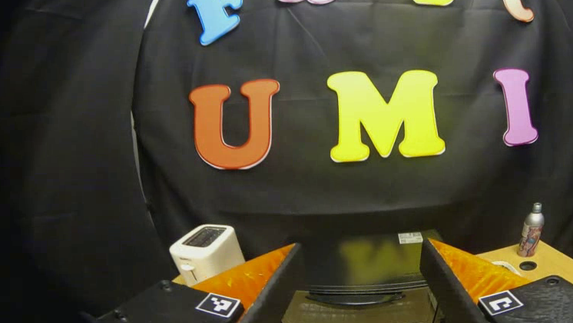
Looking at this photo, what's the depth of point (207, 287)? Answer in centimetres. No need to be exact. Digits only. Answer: 10
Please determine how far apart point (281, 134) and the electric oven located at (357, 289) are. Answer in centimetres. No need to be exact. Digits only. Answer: 51
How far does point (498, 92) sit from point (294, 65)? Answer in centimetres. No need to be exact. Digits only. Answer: 65
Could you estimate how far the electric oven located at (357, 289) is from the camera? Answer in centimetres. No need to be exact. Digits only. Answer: 29
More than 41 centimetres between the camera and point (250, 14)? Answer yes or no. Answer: yes
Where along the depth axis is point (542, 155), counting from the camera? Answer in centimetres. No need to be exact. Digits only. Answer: 48
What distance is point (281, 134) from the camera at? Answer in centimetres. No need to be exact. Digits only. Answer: 70
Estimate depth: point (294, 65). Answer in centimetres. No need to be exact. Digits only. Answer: 68
